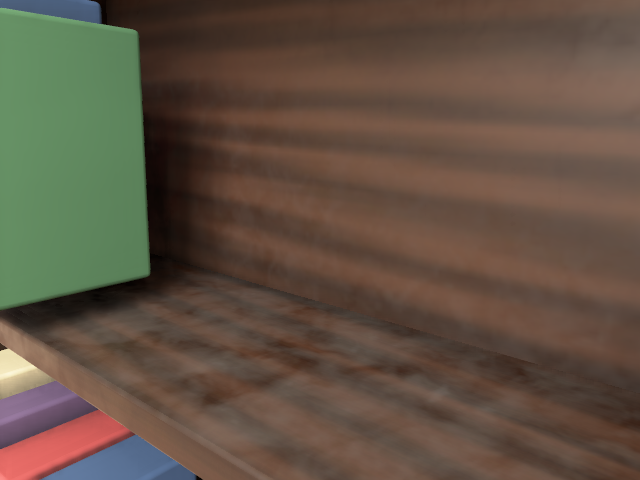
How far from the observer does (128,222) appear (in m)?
0.550

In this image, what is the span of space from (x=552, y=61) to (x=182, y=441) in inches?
15.25

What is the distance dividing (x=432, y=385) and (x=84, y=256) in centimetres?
34.6

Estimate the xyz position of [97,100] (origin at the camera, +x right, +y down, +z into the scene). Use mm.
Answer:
(-210, -132, 506)

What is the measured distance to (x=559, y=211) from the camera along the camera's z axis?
1.402 feet

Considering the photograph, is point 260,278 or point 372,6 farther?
point 260,278

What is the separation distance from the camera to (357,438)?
343mm

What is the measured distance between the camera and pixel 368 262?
1.823ft

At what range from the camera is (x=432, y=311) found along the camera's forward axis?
51.5 centimetres

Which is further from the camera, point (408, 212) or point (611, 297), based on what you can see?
point (408, 212)

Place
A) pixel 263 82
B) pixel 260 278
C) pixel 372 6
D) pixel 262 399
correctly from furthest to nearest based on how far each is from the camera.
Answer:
pixel 260 278
pixel 263 82
pixel 372 6
pixel 262 399

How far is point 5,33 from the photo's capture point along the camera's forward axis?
0.439 meters

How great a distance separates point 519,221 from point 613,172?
0.080 m

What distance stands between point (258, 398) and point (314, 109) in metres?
0.315

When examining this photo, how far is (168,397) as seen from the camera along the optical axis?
38.9cm

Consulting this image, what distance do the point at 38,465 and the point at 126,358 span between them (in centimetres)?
19.4

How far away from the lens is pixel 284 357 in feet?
1.510

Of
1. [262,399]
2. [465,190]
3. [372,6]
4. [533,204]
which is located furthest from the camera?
[372,6]

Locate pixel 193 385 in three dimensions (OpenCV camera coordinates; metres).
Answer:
(-0.096, 0.111, 0.408)

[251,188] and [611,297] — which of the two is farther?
[251,188]

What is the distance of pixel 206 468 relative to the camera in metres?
0.338

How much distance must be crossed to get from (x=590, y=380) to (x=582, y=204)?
142 mm

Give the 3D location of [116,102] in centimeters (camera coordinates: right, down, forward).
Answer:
(-19.8, -13.4, 52.1)
